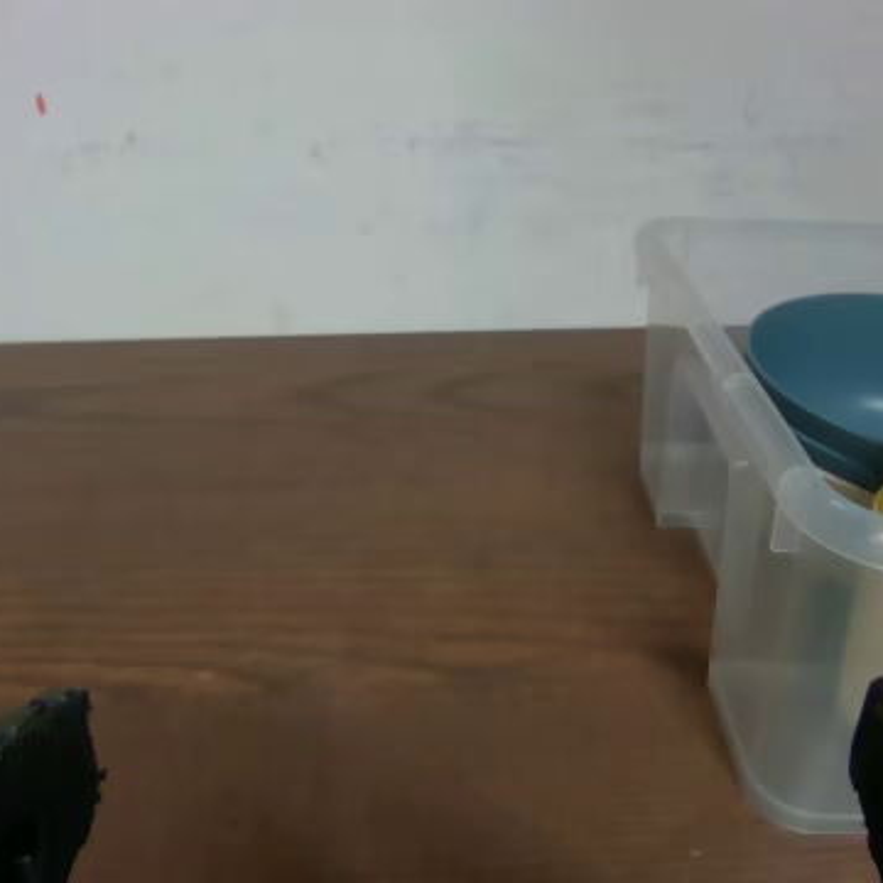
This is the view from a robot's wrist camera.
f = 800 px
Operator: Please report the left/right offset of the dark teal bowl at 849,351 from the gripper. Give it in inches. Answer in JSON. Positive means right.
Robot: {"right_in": 7.8}
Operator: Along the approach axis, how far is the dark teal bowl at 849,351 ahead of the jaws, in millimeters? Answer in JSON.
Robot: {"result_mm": 312}
